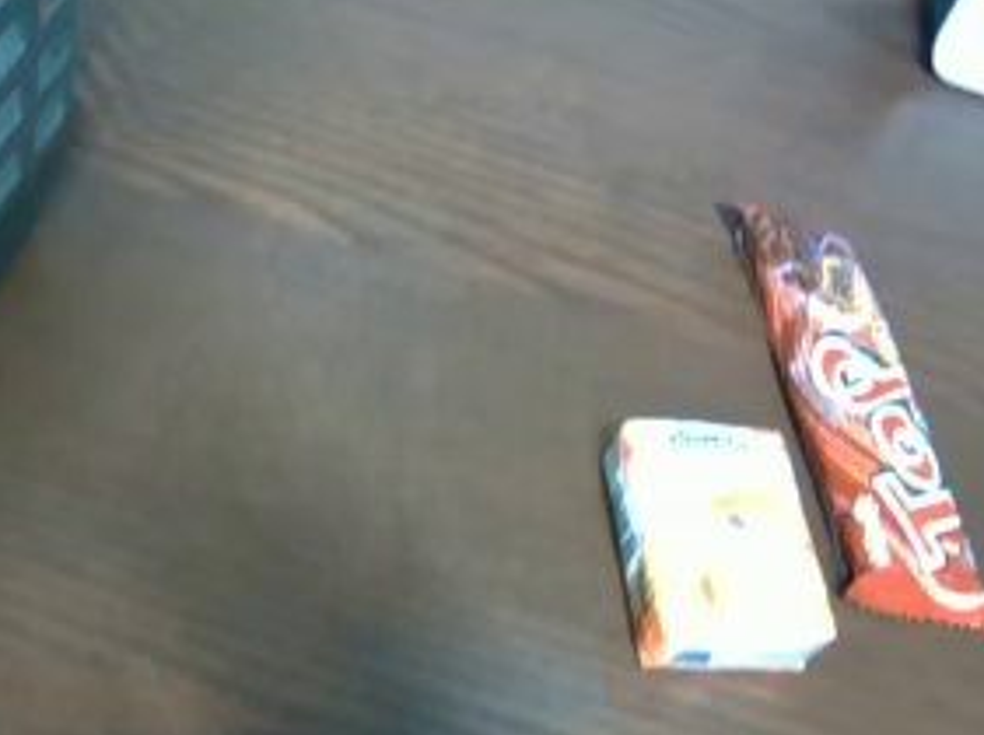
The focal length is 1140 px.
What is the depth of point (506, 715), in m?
0.32
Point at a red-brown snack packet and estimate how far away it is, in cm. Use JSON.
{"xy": [891, 509], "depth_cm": 35.8}
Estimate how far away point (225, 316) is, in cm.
37.2
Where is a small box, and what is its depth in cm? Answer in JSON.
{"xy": [712, 533], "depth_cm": 33.4}
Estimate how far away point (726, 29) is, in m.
0.51
